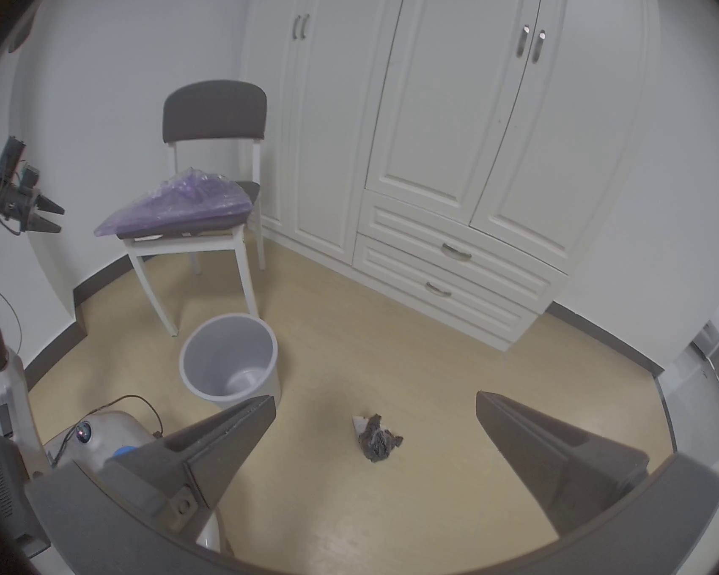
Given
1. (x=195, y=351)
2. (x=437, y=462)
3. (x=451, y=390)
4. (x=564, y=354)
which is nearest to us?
(x=195, y=351)

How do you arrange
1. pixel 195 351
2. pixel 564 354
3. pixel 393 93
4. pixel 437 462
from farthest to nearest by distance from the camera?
pixel 564 354 > pixel 393 93 > pixel 437 462 > pixel 195 351

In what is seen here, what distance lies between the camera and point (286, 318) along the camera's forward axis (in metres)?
0.838

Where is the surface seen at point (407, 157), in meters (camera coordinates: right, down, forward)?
(0.154, -0.427, 0.649)

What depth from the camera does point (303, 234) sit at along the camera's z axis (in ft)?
3.506

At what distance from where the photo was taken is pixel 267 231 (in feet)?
3.972

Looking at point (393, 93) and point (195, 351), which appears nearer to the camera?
point (195, 351)

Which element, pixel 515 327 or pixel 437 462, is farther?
pixel 515 327

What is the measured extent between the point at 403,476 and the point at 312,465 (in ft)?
0.799

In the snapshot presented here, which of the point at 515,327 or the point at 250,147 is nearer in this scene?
the point at 515,327

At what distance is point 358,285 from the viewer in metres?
1.056

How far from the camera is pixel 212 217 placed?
46.4cm

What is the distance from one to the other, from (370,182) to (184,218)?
1.980 ft

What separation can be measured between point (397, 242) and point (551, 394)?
940 millimetres

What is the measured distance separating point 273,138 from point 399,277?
853mm

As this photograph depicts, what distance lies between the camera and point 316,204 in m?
0.932

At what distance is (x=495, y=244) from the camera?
25.26 inches

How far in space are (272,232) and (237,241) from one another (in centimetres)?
70.6

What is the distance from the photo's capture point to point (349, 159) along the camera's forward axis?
2.453 feet

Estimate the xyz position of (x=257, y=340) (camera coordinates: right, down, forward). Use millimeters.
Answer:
(-272, 140, 549)

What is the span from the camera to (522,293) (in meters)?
0.665

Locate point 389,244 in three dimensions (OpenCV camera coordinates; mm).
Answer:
(120, -172, 854)

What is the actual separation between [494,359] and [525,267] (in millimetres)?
423
